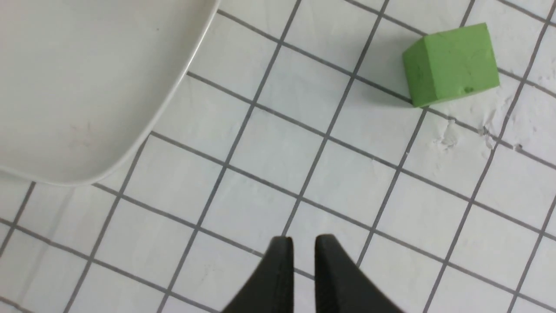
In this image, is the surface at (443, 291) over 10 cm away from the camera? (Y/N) Y.
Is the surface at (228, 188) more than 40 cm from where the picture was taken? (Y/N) N.
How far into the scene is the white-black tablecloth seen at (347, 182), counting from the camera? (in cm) 23.9 cm.
